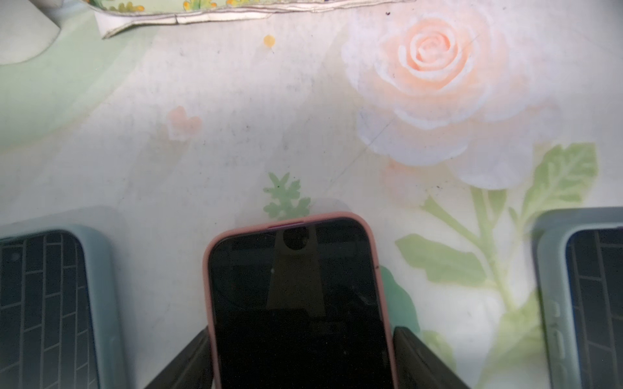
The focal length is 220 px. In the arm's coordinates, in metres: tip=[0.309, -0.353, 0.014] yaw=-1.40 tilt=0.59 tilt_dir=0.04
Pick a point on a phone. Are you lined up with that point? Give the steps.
Phone: at (299, 323)
Spot straight below the gripper: (304, 331)
Gap right in the image ≈ -0.003 m
Gap up in the image ≈ 0.008 m
Image right, in the arm's axes = (cos(yaw), sin(yaw)) = (cos(-1.40), sin(-1.40)) = (0.170, -0.985)
Image up, in the arm's axes = (-sin(yaw), cos(yaw)) = (0.985, 0.170)
Move = gap right · image right + gap up · image up = -0.003 · (0.170, -0.985) + 0.008 · (0.985, 0.170) = (0.007, 0.004) m
New position = tip + move = (0.309, -0.353) + (0.007, 0.004) = (0.316, -0.349) m
Length of the move = √(0.007² + 0.004²) = 0.008 m
Lined up (within 0.02 m)? 0.008 < 0.02, so yes
